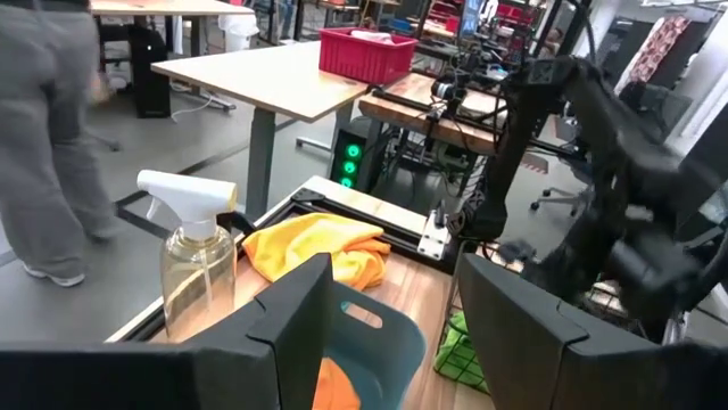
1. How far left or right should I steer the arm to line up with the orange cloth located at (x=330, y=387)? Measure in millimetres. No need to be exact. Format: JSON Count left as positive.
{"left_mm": 55}
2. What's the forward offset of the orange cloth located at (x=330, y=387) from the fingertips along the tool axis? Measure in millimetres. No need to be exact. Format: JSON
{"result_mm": 253}
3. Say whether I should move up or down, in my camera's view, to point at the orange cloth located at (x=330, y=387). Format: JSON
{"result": "down"}
